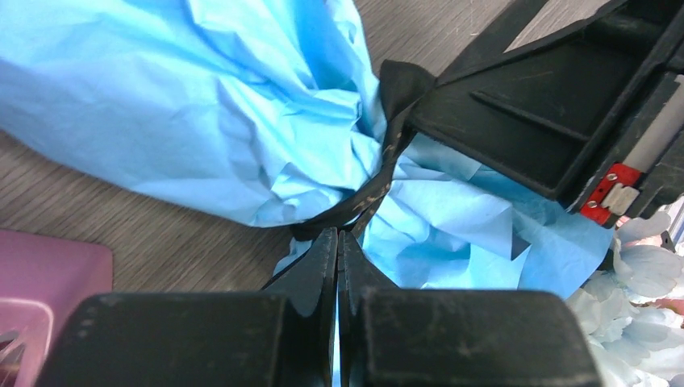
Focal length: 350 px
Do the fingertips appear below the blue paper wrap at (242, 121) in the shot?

Yes.

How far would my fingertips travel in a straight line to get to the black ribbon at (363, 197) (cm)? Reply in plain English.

The black ribbon at (363, 197) is located 2.3 centimetres from the end effector's fingertips.

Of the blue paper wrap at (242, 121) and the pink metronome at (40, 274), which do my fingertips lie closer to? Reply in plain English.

The fingertips lie closer to one of the blue paper wrap at (242, 121) and the pink metronome at (40, 274): the blue paper wrap.

